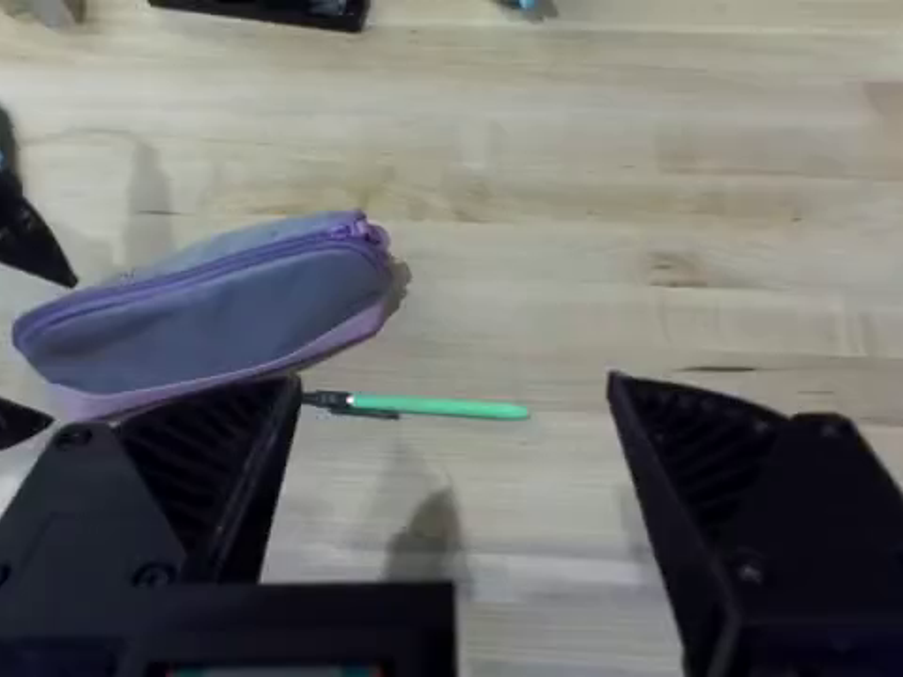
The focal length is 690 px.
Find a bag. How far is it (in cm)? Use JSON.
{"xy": [268, 298], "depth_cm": 39.1}
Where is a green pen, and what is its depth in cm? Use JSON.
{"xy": [343, 403], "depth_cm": 43.7}
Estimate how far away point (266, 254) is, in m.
0.382
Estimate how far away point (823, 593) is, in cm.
10.2
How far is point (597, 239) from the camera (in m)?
0.486
